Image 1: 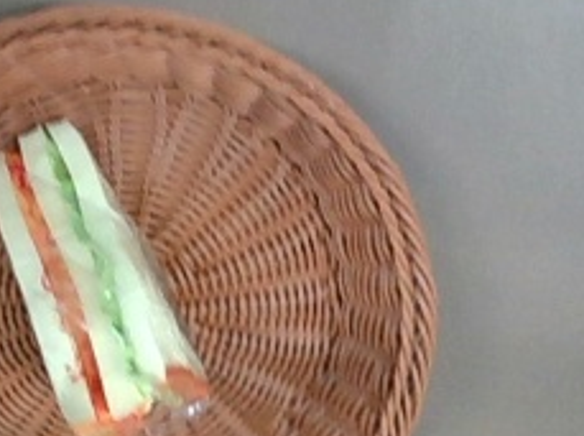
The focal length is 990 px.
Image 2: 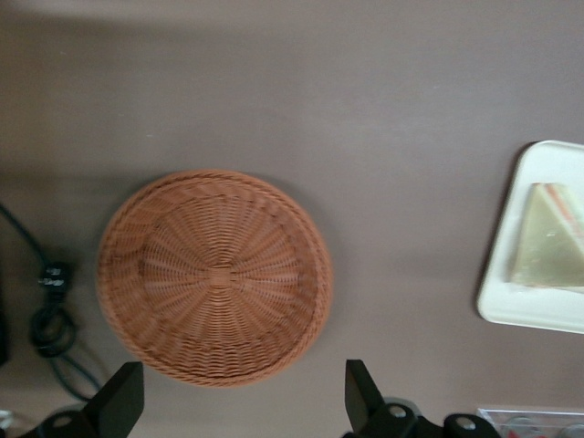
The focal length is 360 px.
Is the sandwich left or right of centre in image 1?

left

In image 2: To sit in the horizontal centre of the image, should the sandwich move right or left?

left

